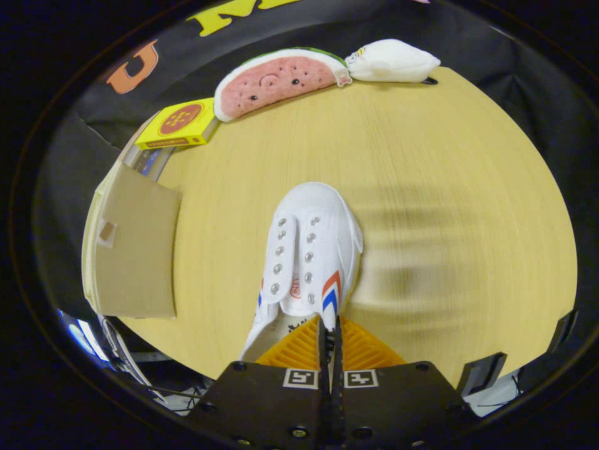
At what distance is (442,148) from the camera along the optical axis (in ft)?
0.68

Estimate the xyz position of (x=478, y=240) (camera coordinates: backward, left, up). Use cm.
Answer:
(-15.5, -19.5, -1.9)

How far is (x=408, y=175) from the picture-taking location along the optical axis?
210 millimetres

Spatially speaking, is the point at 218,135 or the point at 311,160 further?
the point at 218,135

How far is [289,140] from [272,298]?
26.2 centimetres

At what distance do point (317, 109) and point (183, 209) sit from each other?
31.8cm

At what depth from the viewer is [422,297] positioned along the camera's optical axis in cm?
15.8

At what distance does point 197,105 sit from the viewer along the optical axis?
41.0 cm

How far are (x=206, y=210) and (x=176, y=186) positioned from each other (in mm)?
145

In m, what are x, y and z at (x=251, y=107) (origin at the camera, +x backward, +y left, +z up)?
(-0.343, 0.115, 0.277)

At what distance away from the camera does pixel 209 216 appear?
0.29 metres

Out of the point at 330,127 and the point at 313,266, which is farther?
the point at 330,127

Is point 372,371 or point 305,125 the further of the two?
point 305,125

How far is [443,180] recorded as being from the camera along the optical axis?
19.2 cm

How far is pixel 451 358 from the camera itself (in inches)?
4.59

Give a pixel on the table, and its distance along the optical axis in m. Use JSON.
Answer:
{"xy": [462, 187], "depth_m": 0.181}

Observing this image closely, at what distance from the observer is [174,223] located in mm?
316

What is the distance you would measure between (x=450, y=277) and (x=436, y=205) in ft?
0.31

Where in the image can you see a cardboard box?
(131,250)
